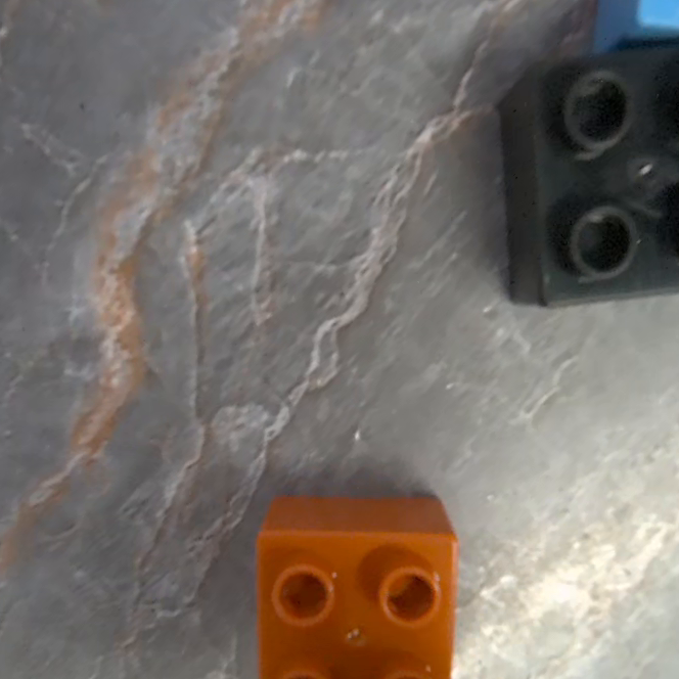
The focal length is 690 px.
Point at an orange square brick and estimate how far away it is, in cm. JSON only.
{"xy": [359, 562], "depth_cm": 10.6}
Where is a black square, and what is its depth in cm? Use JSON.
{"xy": [625, 128], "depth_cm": 9.2}
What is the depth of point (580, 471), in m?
0.126
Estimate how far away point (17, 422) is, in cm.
12.3
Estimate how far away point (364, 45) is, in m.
0.112
